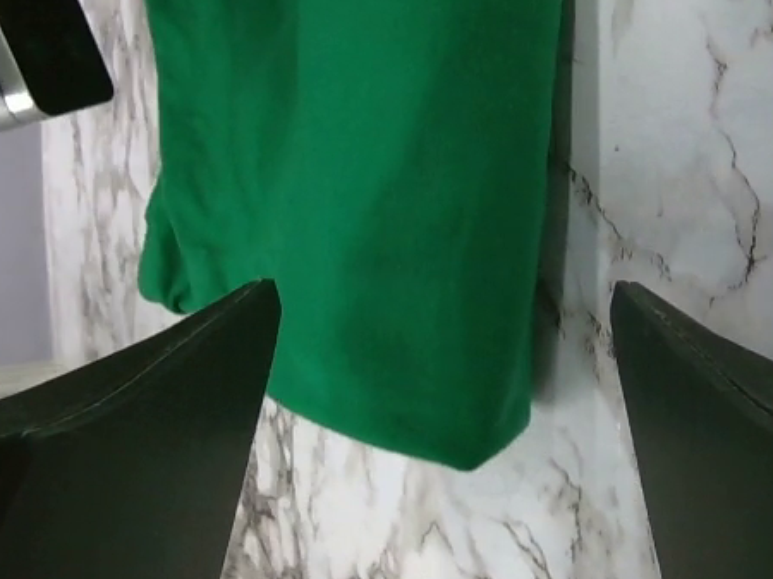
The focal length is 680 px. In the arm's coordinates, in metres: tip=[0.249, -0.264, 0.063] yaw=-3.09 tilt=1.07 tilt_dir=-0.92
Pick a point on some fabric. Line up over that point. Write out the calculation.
Fabric: at (356, 35)
Spot straight below the gripper: (492, 290)
Offset right in the picture ≈ -0.026 m
Offset up in the picture ≈ 0.060 m
Picture right, in the arm's axes = (cos(yaw), sin(yaw)) = (cos(-3.09), sin(-3.09)) = (-0.999, -0.052)
Picture up, in the arm's axes = (-sin(yaw), cos(yaw)) = (0.052, -0.999)
Move = offset right × picture right + offset up × picture up = -0.026 × (-0.999, -0.052) + 0.060 × (0.052, -0.999) = (0.029, -0.059) m
New position = tip + move = (0.249, -0.264) + (0.029, -0.059) = (0.278, -0.323) m
Distance to move = √(0.029² + (-0.059)²) = 0.066 m
Lined up already (within 0.02 m)? 0.066 ≥ 0.02, so no
